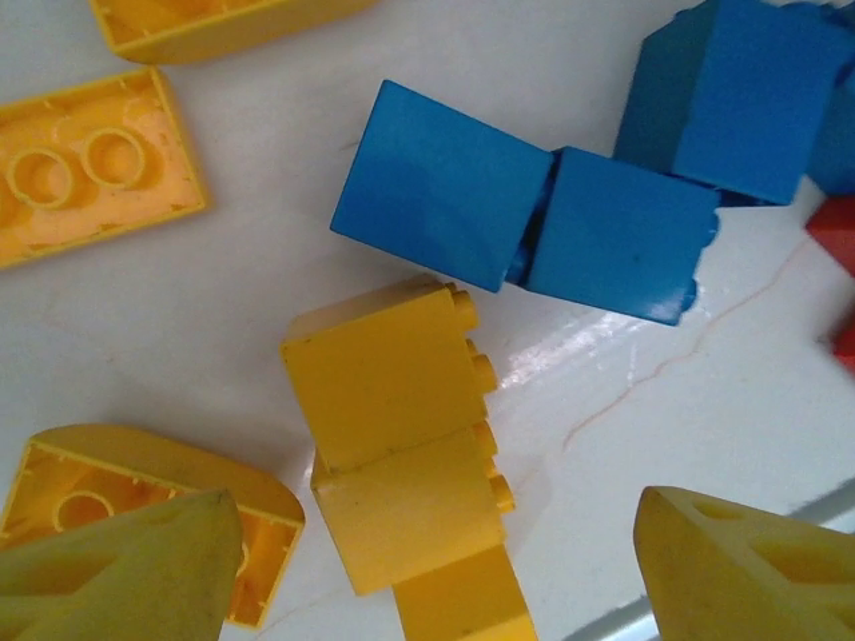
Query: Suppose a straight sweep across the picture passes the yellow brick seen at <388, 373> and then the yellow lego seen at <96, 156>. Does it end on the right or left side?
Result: left
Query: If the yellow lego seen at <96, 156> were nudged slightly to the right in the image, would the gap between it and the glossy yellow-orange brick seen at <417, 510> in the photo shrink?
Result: yes
